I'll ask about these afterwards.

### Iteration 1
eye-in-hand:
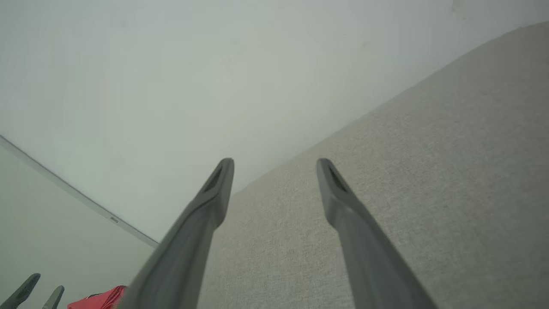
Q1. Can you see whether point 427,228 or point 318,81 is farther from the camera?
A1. point 318,81


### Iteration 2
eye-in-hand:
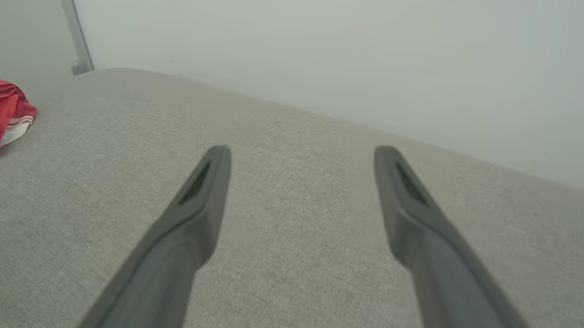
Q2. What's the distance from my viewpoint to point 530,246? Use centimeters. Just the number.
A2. 30.0

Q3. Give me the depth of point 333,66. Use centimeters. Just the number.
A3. 64.9

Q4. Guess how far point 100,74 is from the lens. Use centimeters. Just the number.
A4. 63.3


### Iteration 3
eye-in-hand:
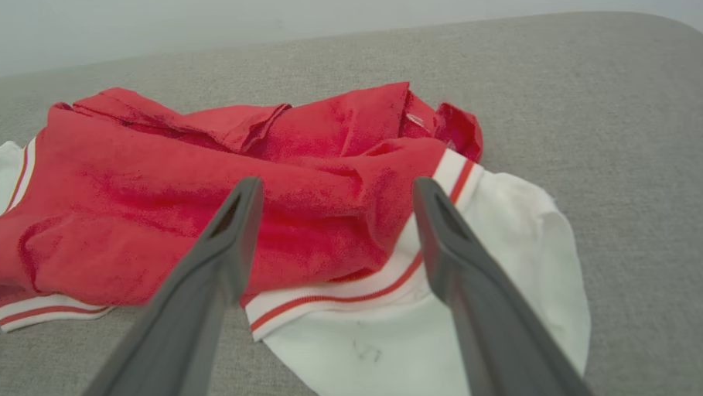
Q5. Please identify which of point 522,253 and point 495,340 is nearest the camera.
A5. point 495,340

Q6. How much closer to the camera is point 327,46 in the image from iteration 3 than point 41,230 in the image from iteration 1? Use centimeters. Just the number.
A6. 42.0

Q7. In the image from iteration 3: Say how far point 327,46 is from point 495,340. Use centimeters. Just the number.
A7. 36.7

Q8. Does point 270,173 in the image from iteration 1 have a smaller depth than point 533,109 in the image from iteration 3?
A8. No.

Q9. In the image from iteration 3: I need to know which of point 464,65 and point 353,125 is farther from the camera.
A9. point 464,65

